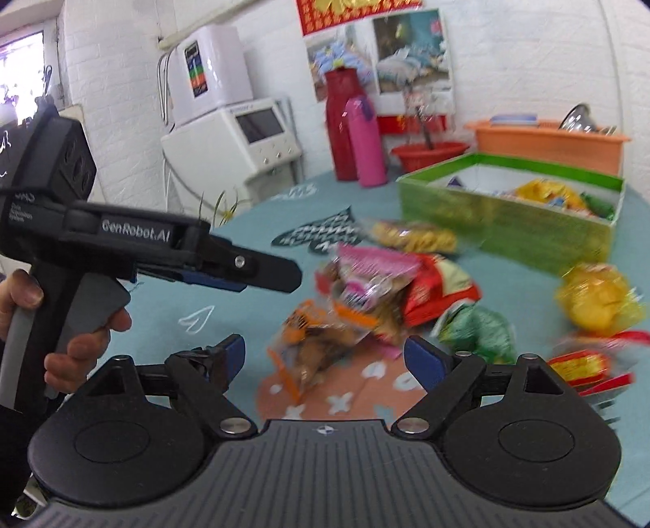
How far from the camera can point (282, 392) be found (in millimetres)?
202

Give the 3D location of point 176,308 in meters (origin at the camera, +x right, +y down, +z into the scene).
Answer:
(-0.186, 0.056, 0.343)

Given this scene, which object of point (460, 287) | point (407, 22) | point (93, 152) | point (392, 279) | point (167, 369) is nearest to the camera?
point (167, 369)

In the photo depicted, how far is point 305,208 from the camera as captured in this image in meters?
0.589

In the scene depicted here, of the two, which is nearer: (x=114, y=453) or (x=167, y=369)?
(x=114, y=453)

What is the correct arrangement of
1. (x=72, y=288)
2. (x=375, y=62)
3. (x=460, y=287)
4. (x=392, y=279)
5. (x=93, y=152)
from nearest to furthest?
(x=72, y=288), (x=392, y=279), (x=460, y=287), (x=375, y=62), (x=93, y=152)

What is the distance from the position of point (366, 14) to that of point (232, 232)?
0.645 meters

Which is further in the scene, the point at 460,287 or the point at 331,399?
the point at 460,287

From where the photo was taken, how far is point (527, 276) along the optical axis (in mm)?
248

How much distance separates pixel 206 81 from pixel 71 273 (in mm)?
829

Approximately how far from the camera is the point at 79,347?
11.6 centimetres

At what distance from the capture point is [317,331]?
0.640 ft

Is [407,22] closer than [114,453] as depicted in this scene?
No

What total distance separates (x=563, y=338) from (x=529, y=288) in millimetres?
69

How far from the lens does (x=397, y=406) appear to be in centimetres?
17.2

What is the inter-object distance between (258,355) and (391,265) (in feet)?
0.433

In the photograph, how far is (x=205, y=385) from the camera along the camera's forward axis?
70 millimetres

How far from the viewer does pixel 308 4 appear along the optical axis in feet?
2.072

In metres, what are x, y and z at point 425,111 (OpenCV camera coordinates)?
(0.225, -0.344, 0.599)

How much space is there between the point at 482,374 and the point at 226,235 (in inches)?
21.09

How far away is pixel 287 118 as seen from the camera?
87.8cm

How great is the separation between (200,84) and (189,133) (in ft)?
0.527

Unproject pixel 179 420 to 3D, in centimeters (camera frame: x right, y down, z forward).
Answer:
(-3.2, 3.4, 5.3)
